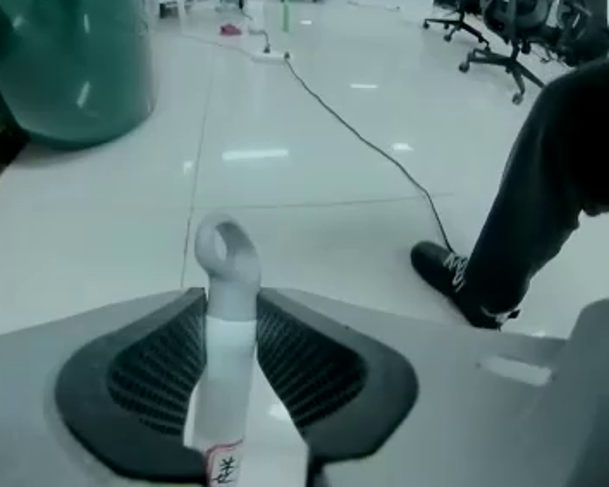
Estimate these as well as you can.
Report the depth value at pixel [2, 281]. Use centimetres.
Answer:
38.9 centimetres.
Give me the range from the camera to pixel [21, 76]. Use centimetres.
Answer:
25.7 centimetres.
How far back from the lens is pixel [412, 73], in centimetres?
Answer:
120.8 centimetres.
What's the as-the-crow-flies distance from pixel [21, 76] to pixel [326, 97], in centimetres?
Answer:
102.5 centimetres.
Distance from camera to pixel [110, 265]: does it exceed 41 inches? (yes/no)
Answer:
No.
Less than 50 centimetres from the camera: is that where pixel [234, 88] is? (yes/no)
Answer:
No.
